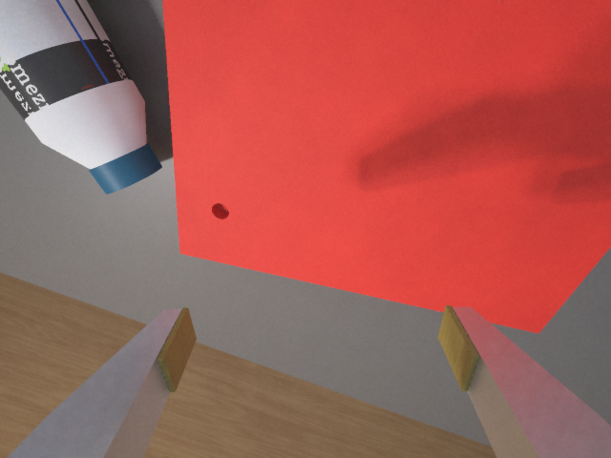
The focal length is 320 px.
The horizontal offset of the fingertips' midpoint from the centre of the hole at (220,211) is 5.8 cm.
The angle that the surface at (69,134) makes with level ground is 30 degrees.
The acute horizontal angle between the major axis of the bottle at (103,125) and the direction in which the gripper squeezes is 70 degrees.
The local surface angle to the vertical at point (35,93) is 80 degrees.
